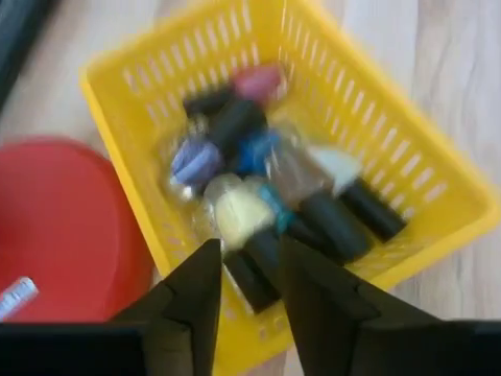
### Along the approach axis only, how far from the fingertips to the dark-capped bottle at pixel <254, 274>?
About 29 millimeters

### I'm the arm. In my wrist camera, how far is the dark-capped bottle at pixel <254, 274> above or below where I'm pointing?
Down by 28 millimeters

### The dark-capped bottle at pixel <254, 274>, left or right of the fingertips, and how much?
Right by 3 millimeters

